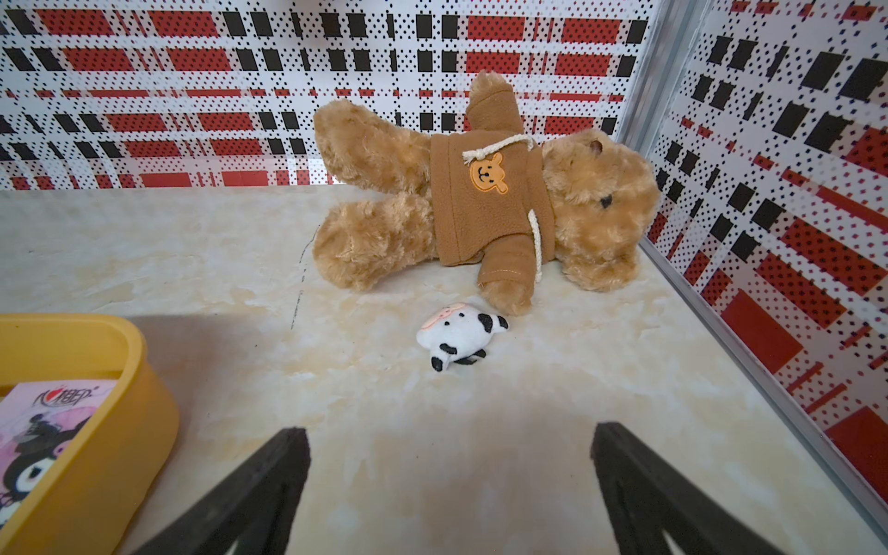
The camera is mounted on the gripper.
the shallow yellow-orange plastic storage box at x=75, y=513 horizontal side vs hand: left
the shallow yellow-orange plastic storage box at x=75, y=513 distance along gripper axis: 0.4 in
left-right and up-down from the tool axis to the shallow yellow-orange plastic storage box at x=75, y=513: left by 6.0 in and down by 2.0 in
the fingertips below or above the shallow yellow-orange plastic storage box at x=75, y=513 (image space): above
